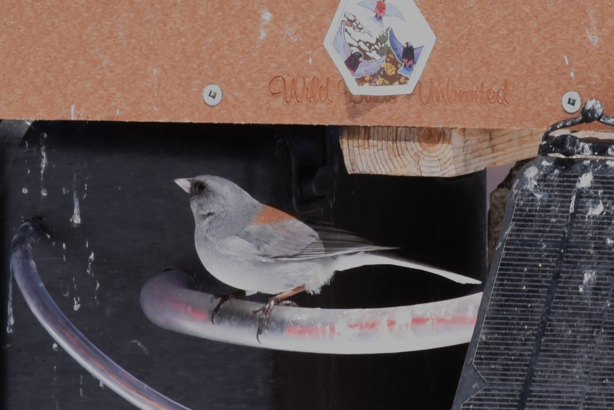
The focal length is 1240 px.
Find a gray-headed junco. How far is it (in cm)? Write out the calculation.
Pixel: (275, 246)
Opposite edges: (196, 224), (476, 283)
Apparent span = √((476 − 196)² + (283 − 224)²) = 286 px
Real span ≈ 13.0 cm
Depth = focal length × real span ÷ apparent span = 1240 × 13.0 ÷ 286 = 56.4 cm
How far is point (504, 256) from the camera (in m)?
0.451
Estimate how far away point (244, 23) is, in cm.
49.3
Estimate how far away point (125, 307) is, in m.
0.555
